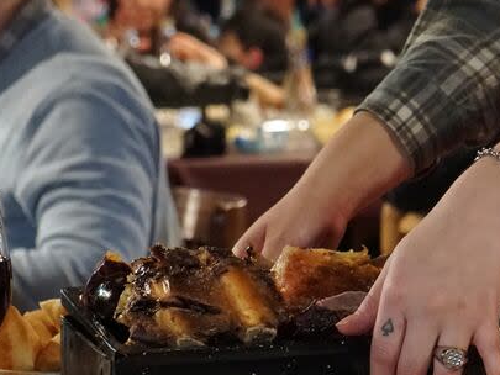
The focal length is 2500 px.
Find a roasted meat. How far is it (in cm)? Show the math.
Location: (226, 295)
Edges: (83, 302), (369, 288)
Apparent span = sqrt((369 - 83)^2 + (302 - 288)^2) = 286 px
True span: about 20.1 cm
Distance = focal length * true span / apparent span = 2500 * 20.1 / 286 = 175.7 cm
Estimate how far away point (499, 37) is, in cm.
215.3
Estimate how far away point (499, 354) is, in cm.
171.5
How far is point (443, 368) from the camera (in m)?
1.708
